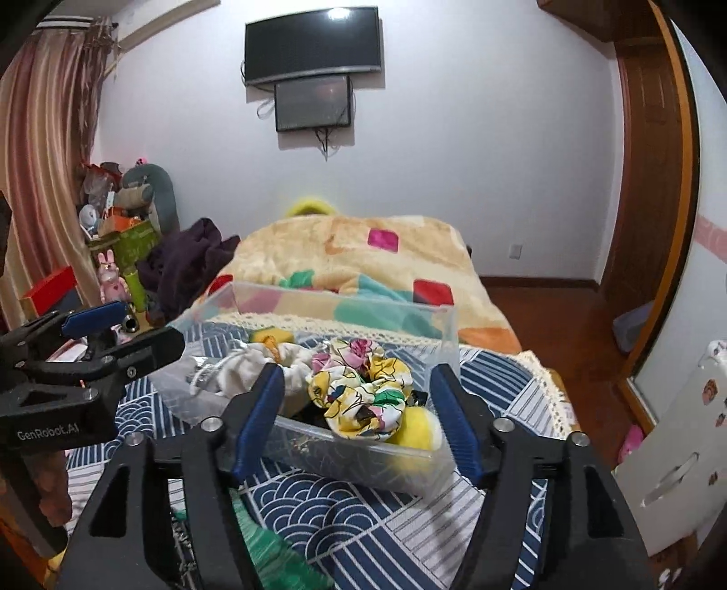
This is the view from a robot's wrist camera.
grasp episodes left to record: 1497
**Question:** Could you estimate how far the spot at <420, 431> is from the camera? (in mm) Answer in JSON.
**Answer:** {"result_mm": 158}

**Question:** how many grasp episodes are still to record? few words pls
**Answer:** 1497 episodes

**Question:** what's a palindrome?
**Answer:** A palindrome is a word or phrase that reads the same forwards and backwards.

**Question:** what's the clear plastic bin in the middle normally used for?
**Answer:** It's used for storing and carrying small items.

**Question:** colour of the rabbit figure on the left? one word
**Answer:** Pink

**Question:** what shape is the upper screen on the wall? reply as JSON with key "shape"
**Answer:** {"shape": "rectangular"}

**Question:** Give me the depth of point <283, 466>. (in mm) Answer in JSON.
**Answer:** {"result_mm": 192}

